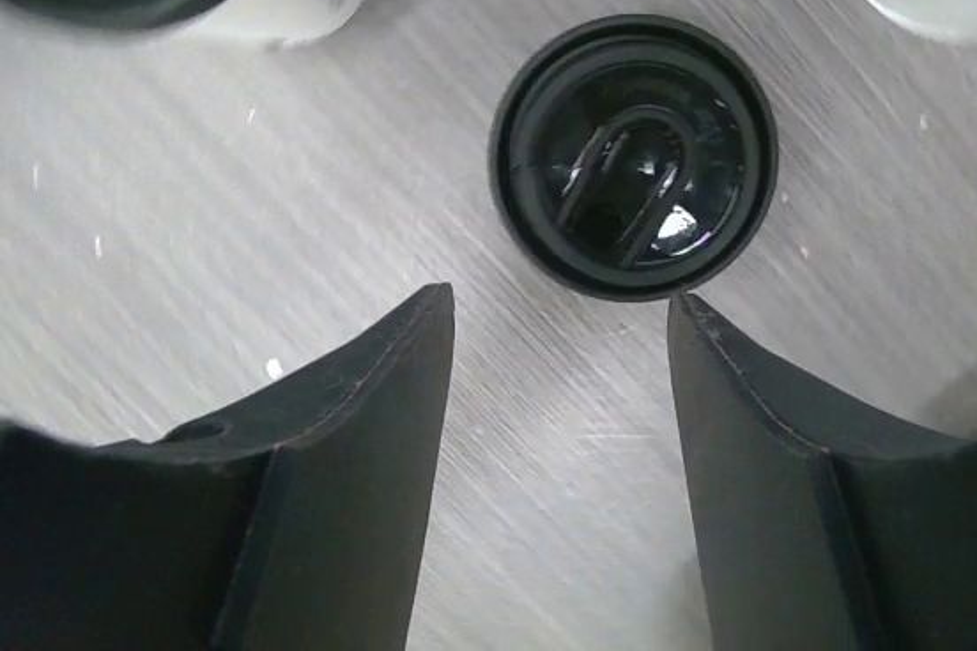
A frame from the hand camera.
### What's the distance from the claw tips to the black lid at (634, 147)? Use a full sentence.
The black lid at (634, 147) sits 7.0 cm from the gripper's fingertips.

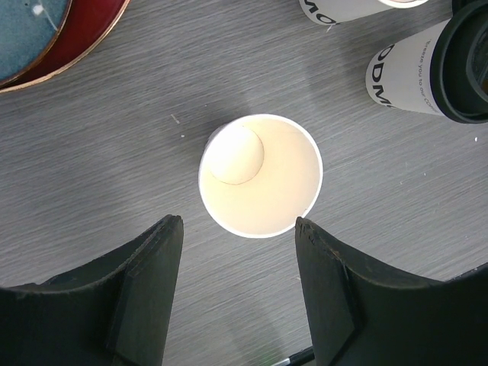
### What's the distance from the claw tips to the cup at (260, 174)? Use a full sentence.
The cup at (260, 174) sits 16.1 cm from the gripper's fingertips.

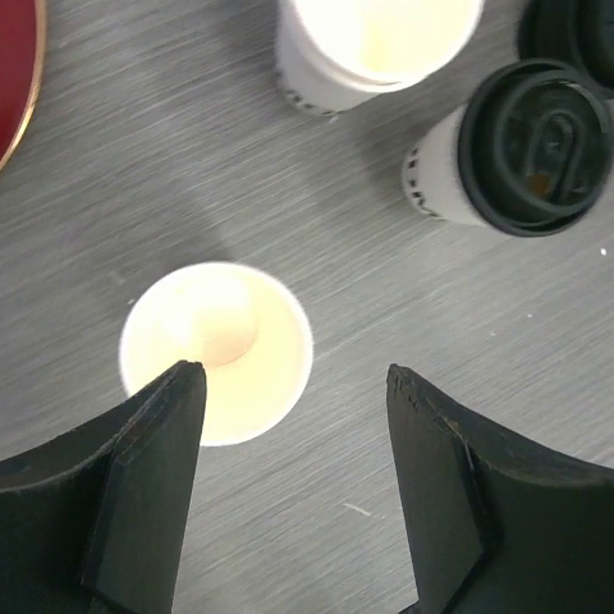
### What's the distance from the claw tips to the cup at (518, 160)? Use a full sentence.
The cup at (518, 160) sits 16.7 cm from the gripper's fingertips.

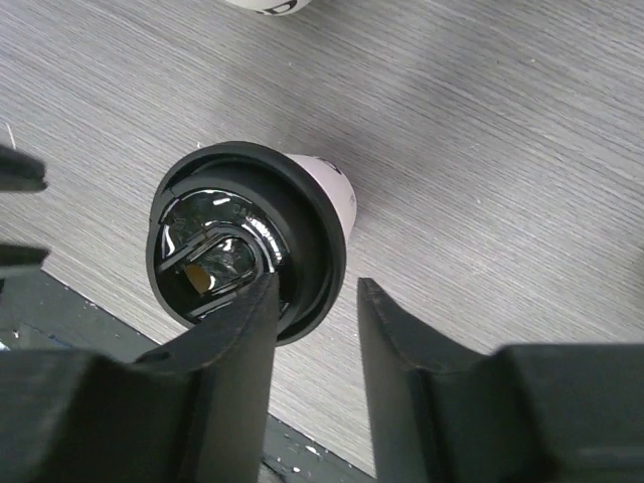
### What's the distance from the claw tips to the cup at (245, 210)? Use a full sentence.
The cup at (245, 210) sits 3.9 cm from the gripper's fingertips.

